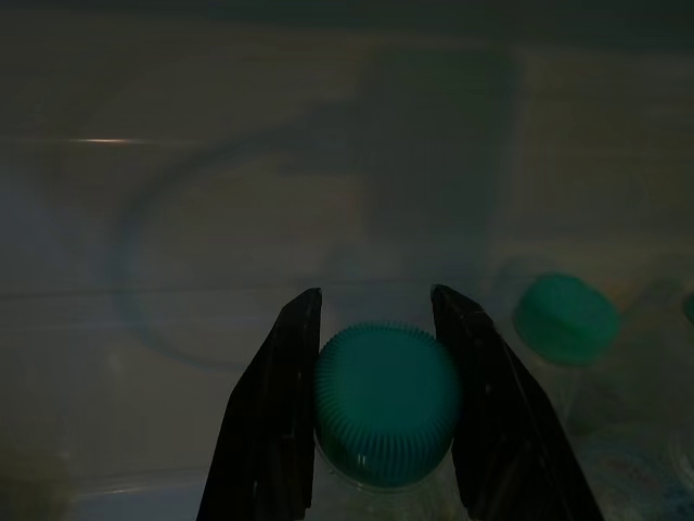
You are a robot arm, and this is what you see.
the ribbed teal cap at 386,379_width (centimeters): 2.5
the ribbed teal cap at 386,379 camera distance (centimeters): 7.8
